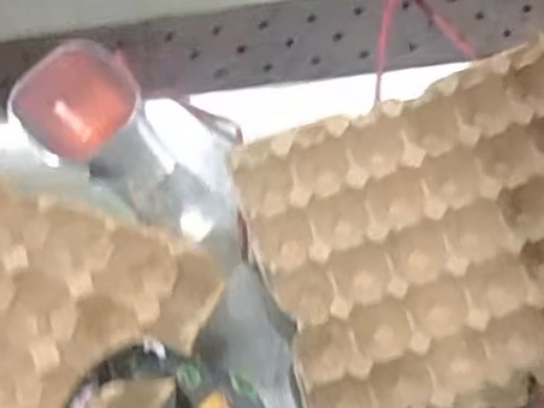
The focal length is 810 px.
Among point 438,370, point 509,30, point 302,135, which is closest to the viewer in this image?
point 438,370

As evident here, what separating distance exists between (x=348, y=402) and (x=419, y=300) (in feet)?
0.329

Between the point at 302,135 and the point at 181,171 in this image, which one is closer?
the point at 302,135

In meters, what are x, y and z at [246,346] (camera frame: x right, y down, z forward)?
(-0.021, 0.127, 0.733)

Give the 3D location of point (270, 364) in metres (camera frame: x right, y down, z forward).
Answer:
(0.000, 0.142, 0.724)

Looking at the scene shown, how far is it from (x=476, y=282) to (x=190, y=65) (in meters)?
1.139

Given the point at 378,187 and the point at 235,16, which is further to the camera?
the point at 235,16

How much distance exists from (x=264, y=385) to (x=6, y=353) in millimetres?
221

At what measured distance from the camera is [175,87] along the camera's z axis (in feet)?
5.462

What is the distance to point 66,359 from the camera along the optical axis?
0.555 metres

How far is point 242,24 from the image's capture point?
1.702 m

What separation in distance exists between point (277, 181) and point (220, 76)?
3.373ft

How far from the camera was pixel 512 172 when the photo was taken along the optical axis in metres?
0.665

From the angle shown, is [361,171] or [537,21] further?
[537,21]

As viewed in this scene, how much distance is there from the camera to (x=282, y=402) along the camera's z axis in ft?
2.323

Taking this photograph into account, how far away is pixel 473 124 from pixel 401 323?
0.179 meters

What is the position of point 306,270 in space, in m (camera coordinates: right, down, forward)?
(0.029, 0.054, 0.663)

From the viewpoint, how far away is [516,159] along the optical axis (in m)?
0.658

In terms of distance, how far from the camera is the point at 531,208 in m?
0.656

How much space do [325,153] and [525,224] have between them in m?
0.178

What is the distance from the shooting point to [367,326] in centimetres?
65.3

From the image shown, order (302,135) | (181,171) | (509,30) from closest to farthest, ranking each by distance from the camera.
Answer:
(302,135), (181,171), (509,30)

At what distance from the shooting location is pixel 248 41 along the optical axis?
1.690 meters
